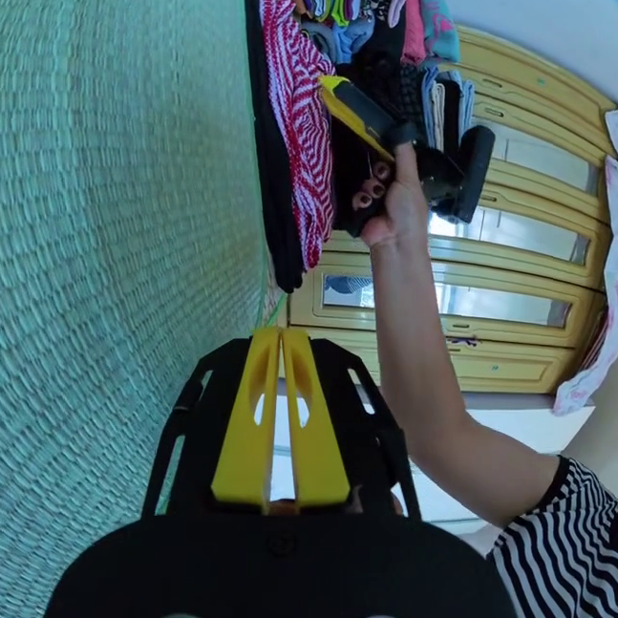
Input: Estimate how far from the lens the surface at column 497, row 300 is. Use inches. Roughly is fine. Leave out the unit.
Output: 69
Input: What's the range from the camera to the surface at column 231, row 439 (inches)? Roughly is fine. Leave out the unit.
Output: 3
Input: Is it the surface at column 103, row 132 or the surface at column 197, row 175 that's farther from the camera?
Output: surface at column 197, row 175
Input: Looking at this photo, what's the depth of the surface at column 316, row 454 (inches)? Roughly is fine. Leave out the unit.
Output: 3
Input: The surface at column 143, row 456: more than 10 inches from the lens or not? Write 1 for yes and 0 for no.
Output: 0
